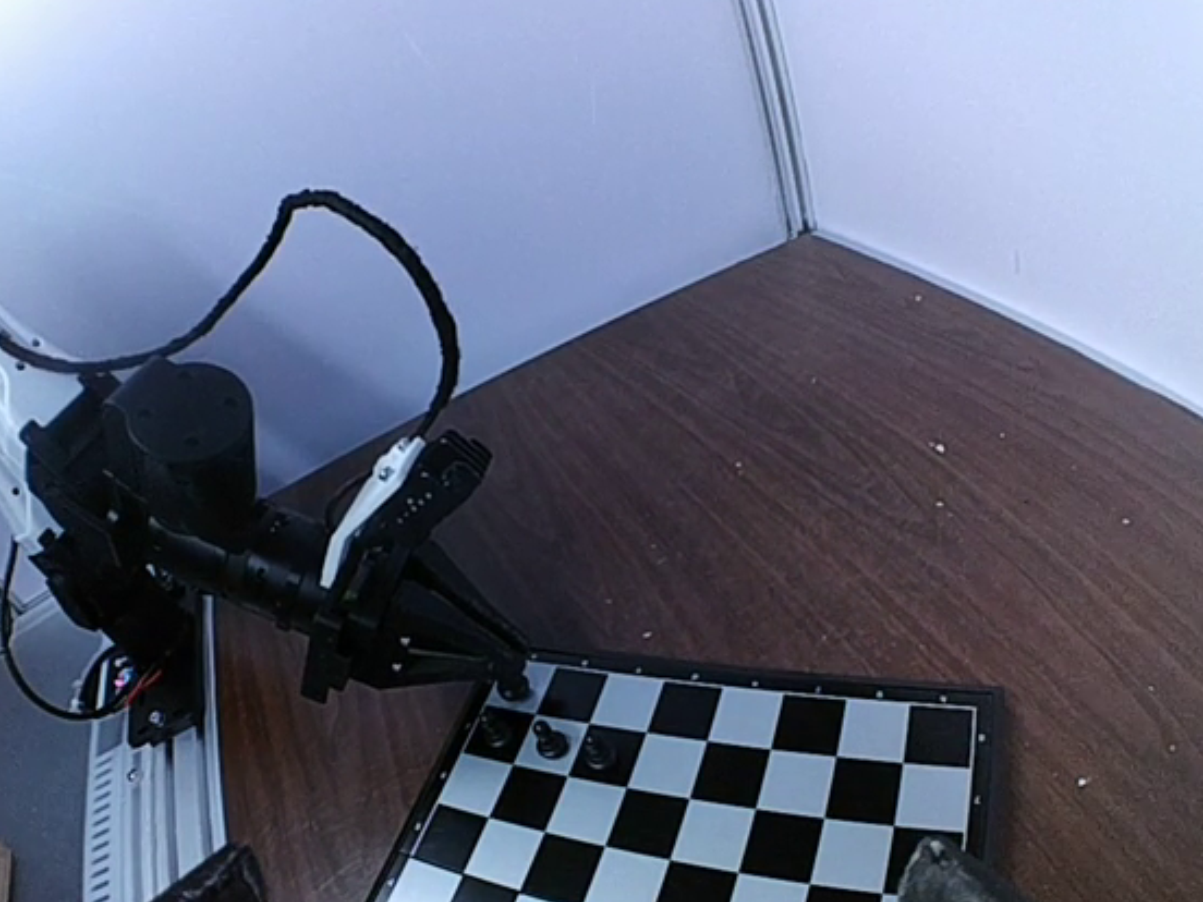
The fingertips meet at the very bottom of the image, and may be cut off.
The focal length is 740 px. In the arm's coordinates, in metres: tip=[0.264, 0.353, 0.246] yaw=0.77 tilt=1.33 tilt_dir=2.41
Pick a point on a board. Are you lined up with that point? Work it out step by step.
Board: at (702, 883)
Spot straight below the gripper: below the image
Gap right in the image ≈ -0.008 m
Gap up in the image ≈ 0.085 m
Image right, in the arm's axes = (cos(yaw), sin(yaw)) = (cos(0.77), sin(0.77)) = (0.718, 0.696)
Image up, in the arm's axes = (-sin(yaw), cos(yaw)) = (-0.696, 0.718)
Move = gap right * image right + gap up * image up = -0.008 * (0.718, 0.696) + 0.085 * (-0.696, 0.718) = (-0.065, 0.055) m
New position = tip + move = (0.264, 0.353) + (-0.065, 0.055) = (0.199, 0.408) m
Length of the move = sqrt((-0.065)^2 + 0.055^2) = 0.085 m
Lined up (within 0.02 m)? 0.085 >= 0.02, so no
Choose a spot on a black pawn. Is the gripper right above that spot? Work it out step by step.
Black pawn: at (552, 746)
Spot straight below the gripper: below the image
Gap right in the image ≈ -0.075 m
Gap up in the image ≈ 0.167 m
Image right, in the arm's axes = (cos(yaw), sin(yaw)) = (cos(0.77), sin(0.77)) = (0.718, 0.696)
Image up, in the arm's axes = (-sin(yaw), cos(yaw)) = (-0.696, 0.718)
Move = gap right * image right + gap up * image up = -0.075 * (0.718, 0.696) + 0.167 * (-0.696, 0.718) = (-0.170, 0.068) m
New position = tip + move = (0.264, 0.353) + (-0.170, 0.068) = (0.094, 0.421) m
Length of the move = sqrt((-0.170)^2 + 0.068^2) = 0.183 m
Lined up (within 0.02 m)? 0.183 >= 0.02, so no
